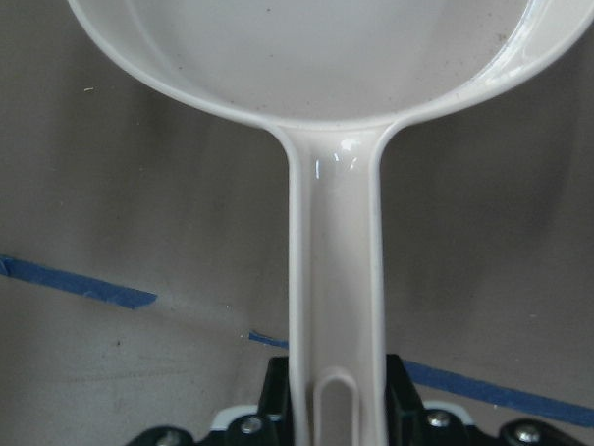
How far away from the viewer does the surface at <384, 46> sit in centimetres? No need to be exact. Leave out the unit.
23

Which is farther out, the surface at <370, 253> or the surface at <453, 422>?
surface at <370, 253>

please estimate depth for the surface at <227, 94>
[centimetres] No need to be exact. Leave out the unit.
22

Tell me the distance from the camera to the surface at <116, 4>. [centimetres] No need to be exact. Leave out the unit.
21

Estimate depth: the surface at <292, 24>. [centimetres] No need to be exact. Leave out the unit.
23

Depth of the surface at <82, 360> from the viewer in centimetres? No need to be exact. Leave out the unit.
25

